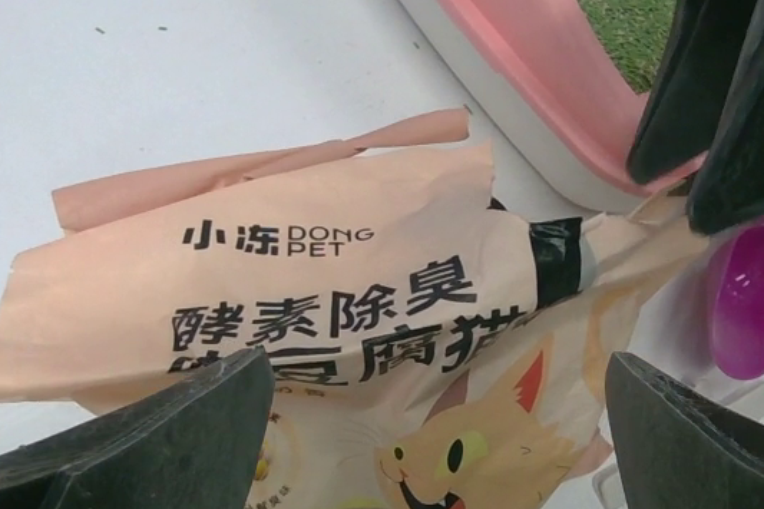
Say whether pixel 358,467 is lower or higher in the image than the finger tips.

Lower

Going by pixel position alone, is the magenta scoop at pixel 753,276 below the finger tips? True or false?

False

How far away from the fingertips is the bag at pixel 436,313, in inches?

1.7in

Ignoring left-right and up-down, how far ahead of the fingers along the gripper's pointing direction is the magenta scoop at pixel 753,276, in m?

0.199m

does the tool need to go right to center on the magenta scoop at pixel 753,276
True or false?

True

